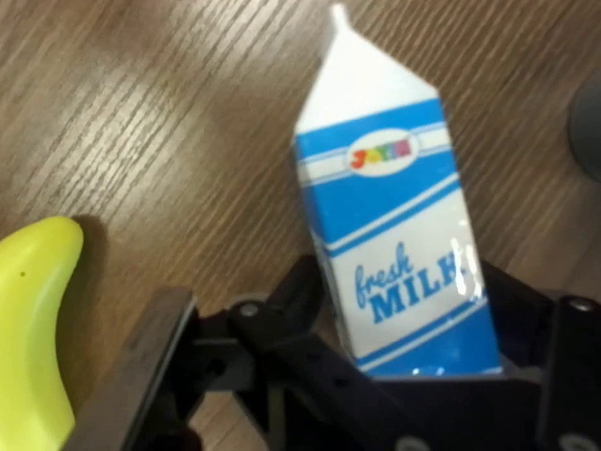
* **distance the yellow banana at pixel (15, 338) to the milk carton at pixel (398, 220):** 5 in
* **far object the milk carton at pixel (398, 220) vs the yellow banana at pixel (15, 338):** the yellow banana
* **the point at (477, 39) vs the point at (428, 426) depth delta:** 3 in
* **the point at (42, 327) depth from viewpoint:** 6 in
* **the point at (42, 327) to the point at (349, 96) dist:** 5 in
* **front-most of the point at (256, 229), the point at (335, 127):** the point at (335, 127)
* **the point at (281, 86) camera depth:** 6 in
